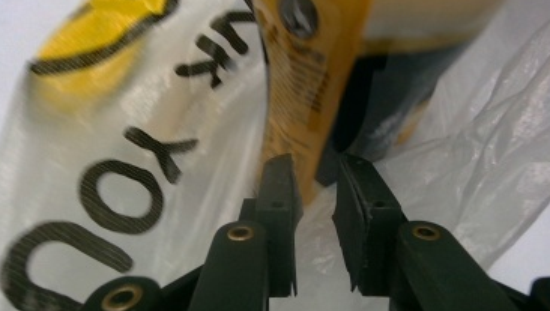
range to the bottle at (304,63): 7.8 cm
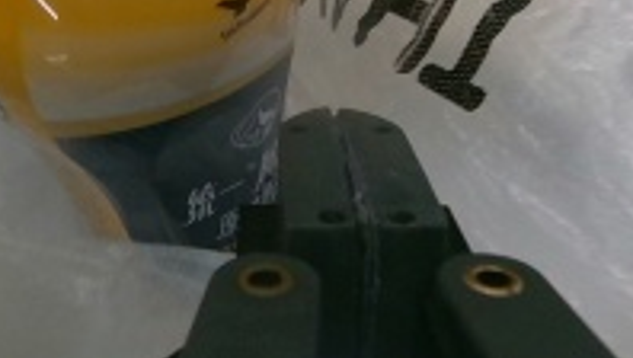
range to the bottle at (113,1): 9.4 cm
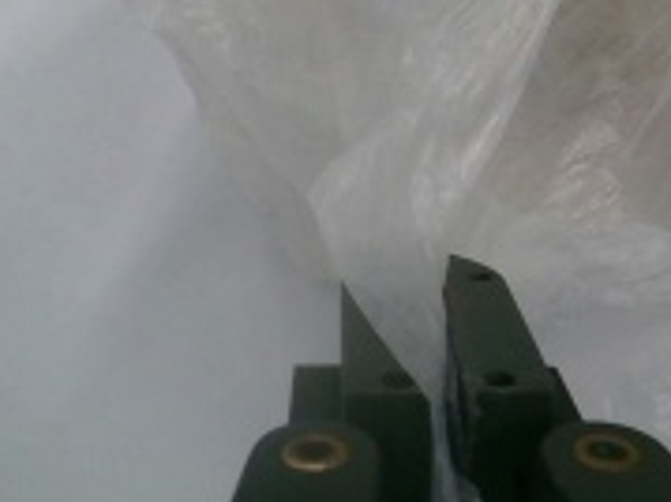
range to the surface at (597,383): 16.7 cm
